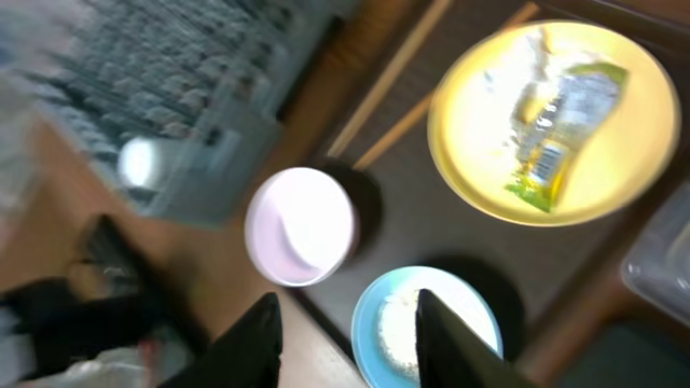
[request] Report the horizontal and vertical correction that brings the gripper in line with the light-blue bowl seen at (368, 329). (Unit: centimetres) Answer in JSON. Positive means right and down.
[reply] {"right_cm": 2.3, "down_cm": 17.9}
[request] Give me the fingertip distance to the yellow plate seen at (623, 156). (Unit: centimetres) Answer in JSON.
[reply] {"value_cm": 30.2}
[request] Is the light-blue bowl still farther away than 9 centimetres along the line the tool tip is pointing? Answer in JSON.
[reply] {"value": true}
